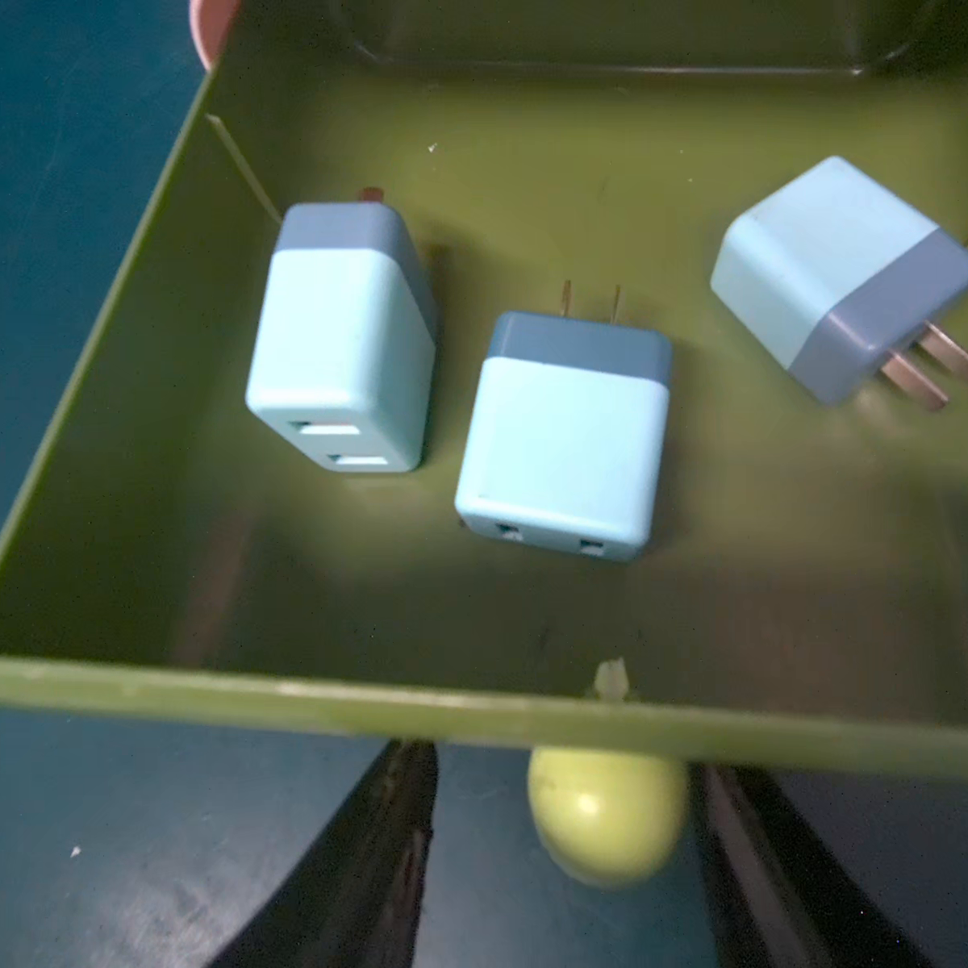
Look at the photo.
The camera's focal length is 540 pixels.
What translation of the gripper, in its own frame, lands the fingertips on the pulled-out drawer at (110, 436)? Left 8.9cm, then up 4.7cm, then forward 3.4cm.
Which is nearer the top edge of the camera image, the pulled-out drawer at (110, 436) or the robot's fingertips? The pulled-out drawer at (110, 436).
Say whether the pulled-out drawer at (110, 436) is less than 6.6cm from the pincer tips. Nope.
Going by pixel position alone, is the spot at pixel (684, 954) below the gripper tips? Yep.
